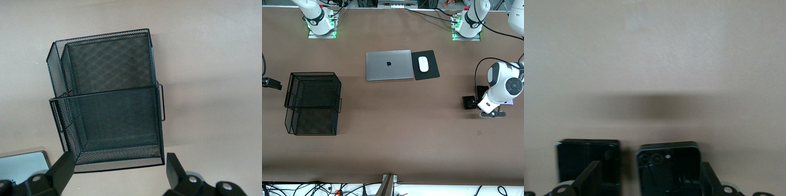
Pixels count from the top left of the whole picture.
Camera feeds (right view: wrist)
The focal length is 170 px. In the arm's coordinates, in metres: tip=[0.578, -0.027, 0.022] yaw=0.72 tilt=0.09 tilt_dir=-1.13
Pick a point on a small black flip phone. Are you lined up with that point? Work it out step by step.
Small black flip phone: pixel (669, 171)
Where the gripper would land: (652, 156)
Error right in the picture ≈ 0.017 m
Error up in the picture ≈ -0.017 m
Picture right, in the arm's axes = (cos(yaw), sin(yaw)) = (cos(0.72), sin(0.72)) = (0.752, 0.659)
Picture up, in the arm's axes = (-sin(yaw), cos(yaw)) = (-0.659, 0.752)
Move = error right × picture right + error up × picture up = 0.017 × (0.752, 0.659) + (-0.017) × (-0.659, 0.752) = (0.024, -0.002) m
Goal = tip + move = (0.578, -0.027) + (0.024, -0.002) = (0.602, -0.029) m
Distance to move = √(0.024² + (-0.002)²) = 0.024 m
Lined up (within 0.02 m)? 0.024 ≥ 0.02, so no
